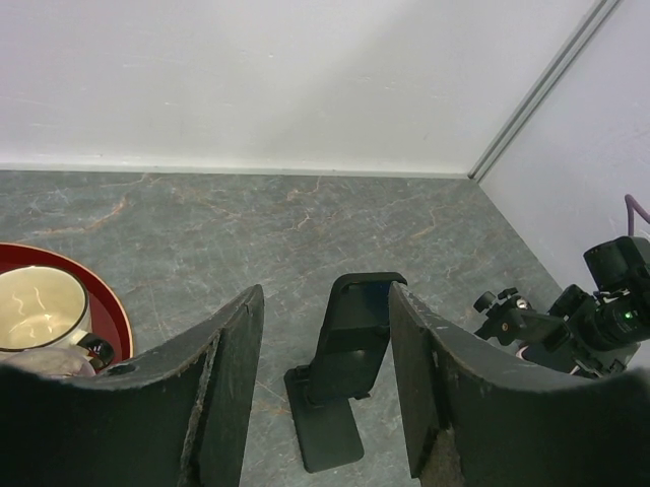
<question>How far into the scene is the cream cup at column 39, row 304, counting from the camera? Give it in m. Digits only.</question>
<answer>0.352</answer>
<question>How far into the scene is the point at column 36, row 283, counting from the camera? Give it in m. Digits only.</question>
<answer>0.360</answer>
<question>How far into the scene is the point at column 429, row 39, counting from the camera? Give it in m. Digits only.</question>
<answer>0.659</answer>
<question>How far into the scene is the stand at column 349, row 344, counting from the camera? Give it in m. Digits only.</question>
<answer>0.379</answer>
